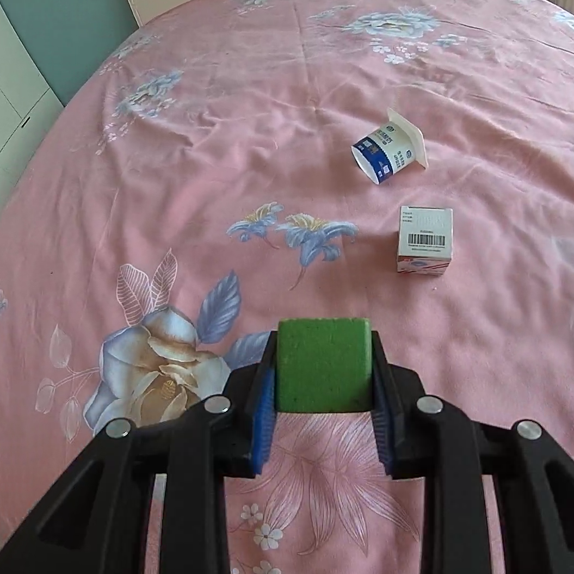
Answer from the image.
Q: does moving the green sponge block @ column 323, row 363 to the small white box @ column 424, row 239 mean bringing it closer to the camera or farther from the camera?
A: farther
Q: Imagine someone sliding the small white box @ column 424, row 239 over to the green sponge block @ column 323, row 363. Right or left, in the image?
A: left
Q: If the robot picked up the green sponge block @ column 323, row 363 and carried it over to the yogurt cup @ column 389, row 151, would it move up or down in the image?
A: up
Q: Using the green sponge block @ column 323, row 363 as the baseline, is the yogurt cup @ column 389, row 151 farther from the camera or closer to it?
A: farther
